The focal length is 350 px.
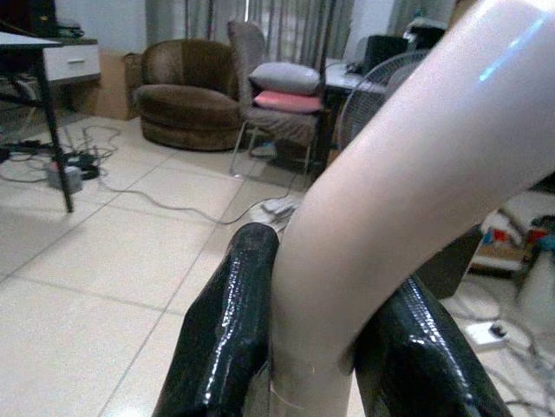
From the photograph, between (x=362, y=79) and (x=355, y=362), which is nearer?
(x=355, y=362)

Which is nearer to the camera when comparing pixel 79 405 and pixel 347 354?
pixel 347 354

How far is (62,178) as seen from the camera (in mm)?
1367

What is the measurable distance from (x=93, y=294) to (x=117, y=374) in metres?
0.296

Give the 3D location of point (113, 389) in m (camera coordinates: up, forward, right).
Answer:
(-0.438, 0.827, -0.384)

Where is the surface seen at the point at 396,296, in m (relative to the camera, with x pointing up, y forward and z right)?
(-0.018, 0.066, 0.023)

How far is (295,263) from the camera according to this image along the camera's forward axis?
65mm

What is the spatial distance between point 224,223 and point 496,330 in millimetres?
1025

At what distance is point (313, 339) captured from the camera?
68mm

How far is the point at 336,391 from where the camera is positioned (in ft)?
0.263

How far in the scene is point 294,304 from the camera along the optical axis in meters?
0.066

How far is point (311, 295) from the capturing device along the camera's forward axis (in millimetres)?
63

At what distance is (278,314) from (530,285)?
4.618 ft

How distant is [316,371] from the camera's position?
0.241ft

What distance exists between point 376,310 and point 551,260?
1328mm

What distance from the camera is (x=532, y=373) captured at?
3.201 ft

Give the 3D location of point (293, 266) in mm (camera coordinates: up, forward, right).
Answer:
(-12, 65, 3)

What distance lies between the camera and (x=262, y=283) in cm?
6.8

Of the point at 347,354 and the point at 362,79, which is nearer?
the point at 347,354

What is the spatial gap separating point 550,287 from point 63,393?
138.4cm
